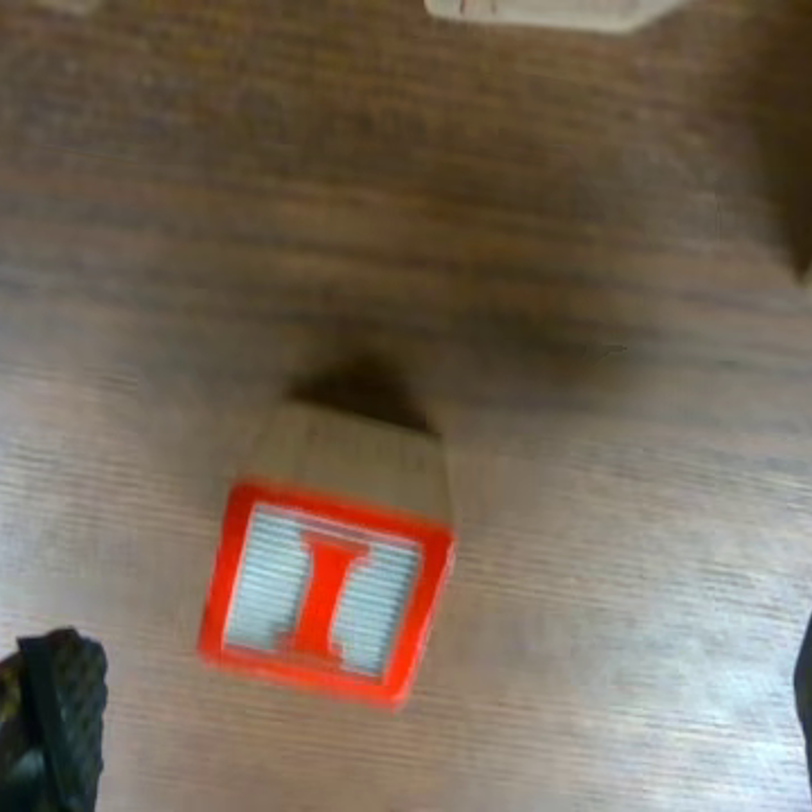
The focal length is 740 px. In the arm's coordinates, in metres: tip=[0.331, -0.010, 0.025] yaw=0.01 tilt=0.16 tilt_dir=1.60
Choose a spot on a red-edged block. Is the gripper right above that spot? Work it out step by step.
Red-edged block: pixel (332, 565)
Where the gripper would land: (419, 642)
Error right in the picture ≈ -0.012 m
Error up in the picture ≈ 0.012 m
Picture right, in the arm's axes = (cos(yaw), sin(yaw)) = (cos(0.01), sin(0.01)) = (1.000, 0.010)
Picture up, in the arm's axes = (-sin(yaw), cos(yaw)) = (-0.010, 1.000)
Move = error right * picture right + error up * picture up = -0.012 * (1.000, 0.010) + 0.012 * (-0.010, 1.000) = (-0.012, 0.012) m
New position = tip + move = (0.331, -0.010) + (-0.012, 0.012) = (0.319, 0.002) m
Length of the move = sqrt((-0.012)^2 + 0.012^2) = 0.017 m
Lined up (within 0.02 m)? 0.017 < 0.02, so yes
